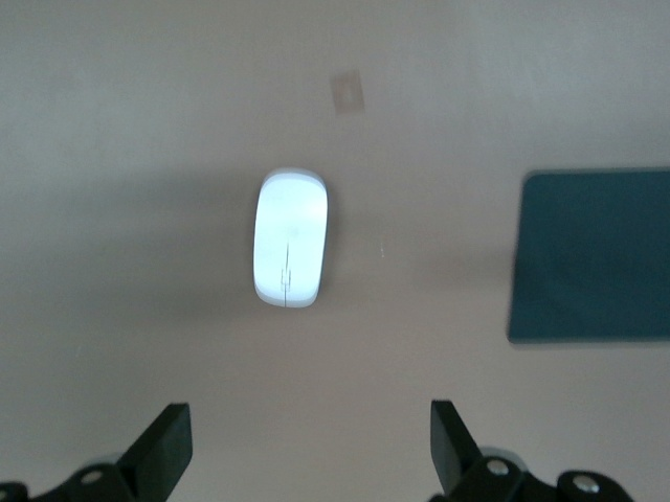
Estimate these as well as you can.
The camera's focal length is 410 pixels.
1. Work out whether the spot at pixel (472, 375) or the spot at pixel (44, 64) is the more distant one. Tell me briefly.
Farther: the spot at pixel (472, 375)
2. Where along the depth axis is the spot at pixel (560, 384), counting from the camera? Roughly is fine. Tell me briefly.
39 centimetres from the camera.
3. Distance of the spot at pixel (565, 277) from the lens? Roughly is fine. Tell me briefly.
36 centimetres or so.
4. So how far away from us is the spot at pixel (156, 448) in this picture? Roughly is fine. Tell me briefly.
12 centimetres from the camera.
5. what is distance of the spot at pixel (144, 167) to the camera
Roughly is fine. Tell me briefly.
It's roughly 34 centimetres from the lens.
6. Between the spot at pixel (560, 384) and the spot at pixel (565, 277), how far is it? Roughly is fine. Tell me briefly.
The distance is about 11 centimetres.
7. What's the depth of the spot at pixel (601, 132) in this frame? Roughly is fine. Tell me briefly.
The spot at pixel (601, 132) sits about 33 centimetres away.
